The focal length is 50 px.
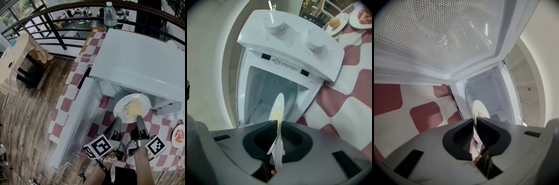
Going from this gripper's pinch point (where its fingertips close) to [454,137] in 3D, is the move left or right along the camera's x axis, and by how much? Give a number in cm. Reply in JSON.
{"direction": "left", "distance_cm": 3.4}

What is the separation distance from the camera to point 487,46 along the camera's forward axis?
3.64 inches

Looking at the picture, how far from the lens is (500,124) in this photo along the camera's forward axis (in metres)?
0.065

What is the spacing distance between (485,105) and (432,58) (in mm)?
453

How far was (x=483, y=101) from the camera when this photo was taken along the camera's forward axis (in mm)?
439

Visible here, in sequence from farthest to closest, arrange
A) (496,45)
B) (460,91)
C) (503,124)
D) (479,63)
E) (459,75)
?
(460,91)
(459,75)
(479,63)
(496,45)
(503,124)

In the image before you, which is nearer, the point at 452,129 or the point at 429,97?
the point at 452,129

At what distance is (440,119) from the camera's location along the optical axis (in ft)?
0.490

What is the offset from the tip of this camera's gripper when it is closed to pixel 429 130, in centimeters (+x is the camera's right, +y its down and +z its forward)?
(-7.1, 0.1, -4.9)

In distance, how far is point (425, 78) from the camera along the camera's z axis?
11.3 centimetres

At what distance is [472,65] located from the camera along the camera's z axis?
146mm

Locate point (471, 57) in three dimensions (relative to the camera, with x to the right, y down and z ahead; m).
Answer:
(0.011, -0.087, 0.119)

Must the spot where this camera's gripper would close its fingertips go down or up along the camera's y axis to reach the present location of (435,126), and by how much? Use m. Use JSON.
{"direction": "down", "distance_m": 0.039}

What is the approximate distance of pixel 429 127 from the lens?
110 mm

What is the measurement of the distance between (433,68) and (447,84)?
0.331 ft

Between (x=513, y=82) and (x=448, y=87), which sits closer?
(x=513, y=82)

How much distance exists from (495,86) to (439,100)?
0.371 meters

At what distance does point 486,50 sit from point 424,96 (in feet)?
0.643

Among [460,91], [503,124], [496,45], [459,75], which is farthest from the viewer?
[460,91]

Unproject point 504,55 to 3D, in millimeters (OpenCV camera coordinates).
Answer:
(107, -110, 117)

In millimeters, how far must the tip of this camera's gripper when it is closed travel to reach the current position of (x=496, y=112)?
367

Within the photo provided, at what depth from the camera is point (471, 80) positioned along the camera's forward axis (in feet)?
1.306

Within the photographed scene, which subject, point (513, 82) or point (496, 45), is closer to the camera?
point (496, 45)

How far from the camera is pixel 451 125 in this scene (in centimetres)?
7.6

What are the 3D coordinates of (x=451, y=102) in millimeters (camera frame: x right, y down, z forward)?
(-63, 43, 225)

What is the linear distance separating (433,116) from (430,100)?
0.046 m

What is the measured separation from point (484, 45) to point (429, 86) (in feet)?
0.603
